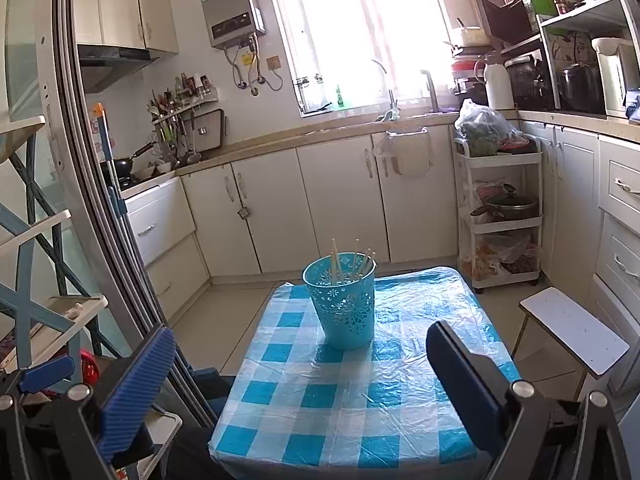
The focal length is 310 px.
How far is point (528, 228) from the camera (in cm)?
113.1
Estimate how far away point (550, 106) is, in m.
0.958
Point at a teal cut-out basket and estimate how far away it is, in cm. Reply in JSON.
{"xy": [344, 308], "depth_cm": 53.0}
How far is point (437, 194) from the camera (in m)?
1.364
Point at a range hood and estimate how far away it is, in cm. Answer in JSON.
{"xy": [104, 65], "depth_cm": 125.3}
